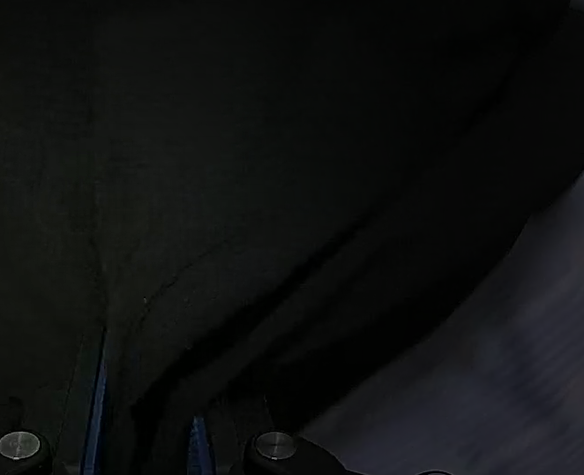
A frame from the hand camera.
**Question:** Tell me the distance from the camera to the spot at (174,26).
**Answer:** I'd estimate 175 millimeters.

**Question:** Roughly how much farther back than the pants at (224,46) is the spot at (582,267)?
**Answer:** Close to 88 millimeters.

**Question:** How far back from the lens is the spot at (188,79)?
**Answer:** It's 162 millimeters away.

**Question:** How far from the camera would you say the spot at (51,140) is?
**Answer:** About 168 millimeters.

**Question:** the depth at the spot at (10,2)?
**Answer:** About 185 millimeters from the camera.

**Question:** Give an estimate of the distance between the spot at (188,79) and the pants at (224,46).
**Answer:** Best guess: 17 millimeters.

